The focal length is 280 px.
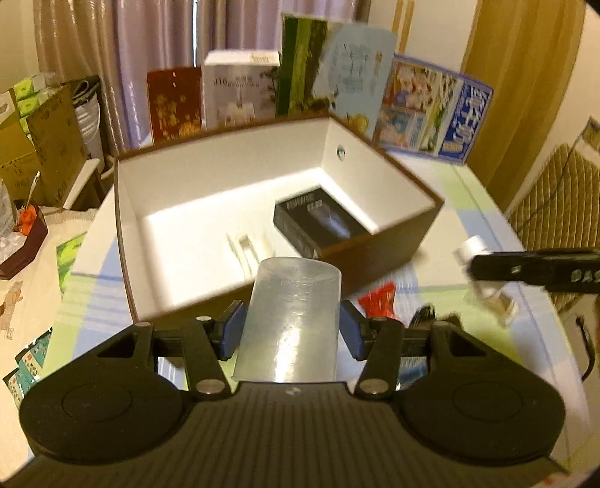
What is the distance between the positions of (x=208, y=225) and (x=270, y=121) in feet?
0.579

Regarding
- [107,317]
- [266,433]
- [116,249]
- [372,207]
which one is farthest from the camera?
[372,207]

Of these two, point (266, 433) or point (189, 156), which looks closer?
point (266, 433)

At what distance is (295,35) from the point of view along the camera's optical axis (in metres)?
0.370

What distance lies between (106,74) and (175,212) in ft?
4.151

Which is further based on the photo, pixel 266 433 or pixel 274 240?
pixel 274 240

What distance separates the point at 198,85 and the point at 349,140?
0.961 feet

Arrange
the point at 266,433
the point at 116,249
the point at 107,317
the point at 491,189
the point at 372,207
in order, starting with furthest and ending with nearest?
1. the point at 491,189
2. the point at 372,207
3. the point at 116,249
4. the point at 107,317
5. the point at 266,433

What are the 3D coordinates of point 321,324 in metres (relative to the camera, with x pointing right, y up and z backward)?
(0.013, -0.041, -0.127)

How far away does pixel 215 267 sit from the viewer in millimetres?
341

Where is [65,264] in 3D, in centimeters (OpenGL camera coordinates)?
(-53.9, -6.2, -49.6)

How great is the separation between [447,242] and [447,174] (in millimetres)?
243

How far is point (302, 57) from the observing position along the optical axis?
1.320ft

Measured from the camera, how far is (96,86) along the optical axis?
0.976m

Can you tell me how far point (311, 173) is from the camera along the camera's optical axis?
495mm

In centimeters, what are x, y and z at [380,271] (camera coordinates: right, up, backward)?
(10.8, -4.1, -33.4)

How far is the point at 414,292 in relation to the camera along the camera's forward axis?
13.75 inches

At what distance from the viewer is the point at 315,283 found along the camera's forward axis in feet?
0.461

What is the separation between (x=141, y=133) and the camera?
1.324m

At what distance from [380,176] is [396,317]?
0.645 ft

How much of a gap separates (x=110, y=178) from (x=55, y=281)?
945mm

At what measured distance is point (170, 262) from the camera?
339 mm

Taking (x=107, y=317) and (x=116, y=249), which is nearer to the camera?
(x=107, y=317)
